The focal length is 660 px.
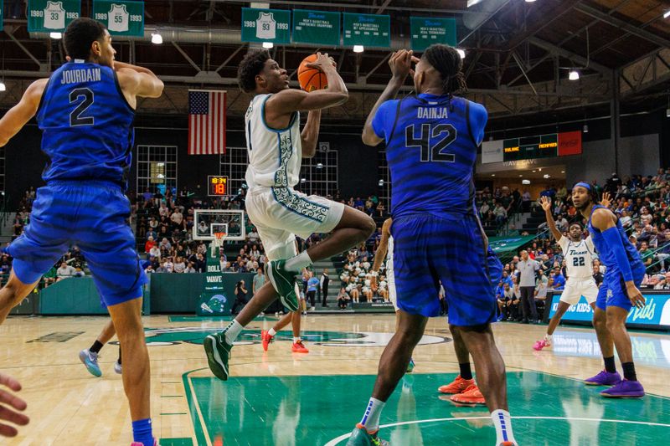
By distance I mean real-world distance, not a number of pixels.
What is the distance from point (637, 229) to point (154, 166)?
72.2 ft

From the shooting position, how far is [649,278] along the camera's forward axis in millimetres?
14875

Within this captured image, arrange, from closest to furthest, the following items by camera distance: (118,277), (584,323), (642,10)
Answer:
(118,277)
(584,323)
(642,10)

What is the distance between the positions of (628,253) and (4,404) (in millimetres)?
5556

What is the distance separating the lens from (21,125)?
3.46 meters

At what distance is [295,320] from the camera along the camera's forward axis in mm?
8977

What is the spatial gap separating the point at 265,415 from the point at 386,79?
26.5m

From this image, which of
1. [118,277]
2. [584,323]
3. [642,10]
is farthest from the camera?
[642,10]

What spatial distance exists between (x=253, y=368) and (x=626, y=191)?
70.8ft

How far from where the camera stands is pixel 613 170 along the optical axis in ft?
92.5

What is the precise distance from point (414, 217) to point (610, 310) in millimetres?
3309

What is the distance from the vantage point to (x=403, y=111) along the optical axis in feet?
11.7

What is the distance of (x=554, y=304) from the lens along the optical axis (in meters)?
16.3

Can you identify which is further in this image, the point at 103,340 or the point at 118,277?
the point at 103,340

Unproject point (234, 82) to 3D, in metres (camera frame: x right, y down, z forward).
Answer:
(-3.70, -5.15, 24.25)

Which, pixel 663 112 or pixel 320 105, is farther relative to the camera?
pixel 663 112

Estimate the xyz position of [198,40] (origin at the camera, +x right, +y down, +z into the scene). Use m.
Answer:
(-4.40, -5.86, 21.27)

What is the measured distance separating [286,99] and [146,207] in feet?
79.9

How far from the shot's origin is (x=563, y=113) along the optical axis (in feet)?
102

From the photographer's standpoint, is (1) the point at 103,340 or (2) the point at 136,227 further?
(2) the point at 136,227

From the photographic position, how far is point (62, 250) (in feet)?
10.8

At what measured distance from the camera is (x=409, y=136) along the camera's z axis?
11.6ft

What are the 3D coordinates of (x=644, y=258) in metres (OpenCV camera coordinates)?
(7.57, 0.86, 16.20)
